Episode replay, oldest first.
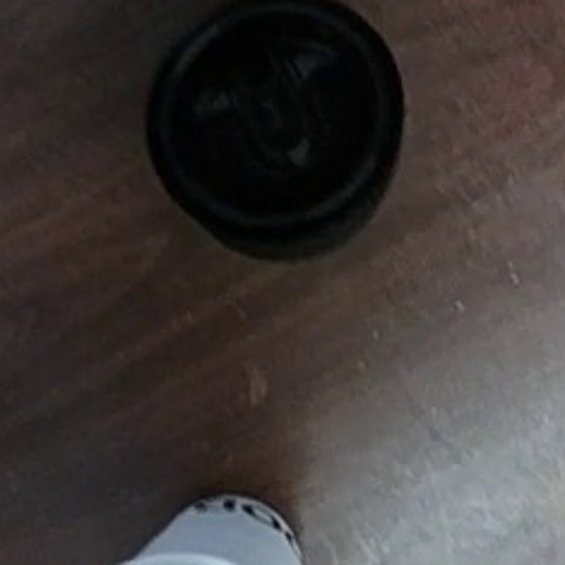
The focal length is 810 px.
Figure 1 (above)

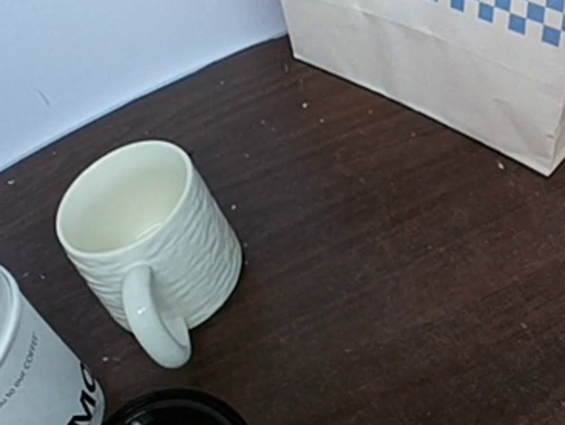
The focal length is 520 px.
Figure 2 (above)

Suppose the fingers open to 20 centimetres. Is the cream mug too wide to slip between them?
no
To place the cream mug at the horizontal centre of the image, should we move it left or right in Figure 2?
right
